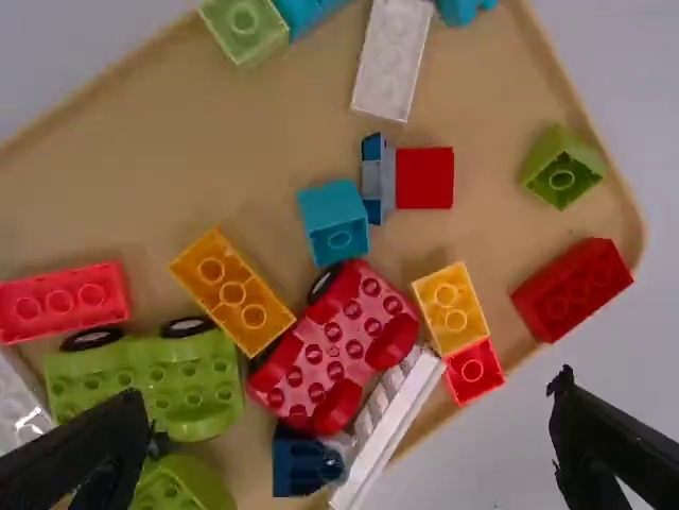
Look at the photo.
How much left-right adjustment before the fingers are lined up with the block tray located at x=116, y=171 (inches)?
Answer: left 5.0
How far is the block tray located at x=116, y=171 beyond where the jaws currently end, along the gripper axis (inches)? Just the number.
Answer: 5.9
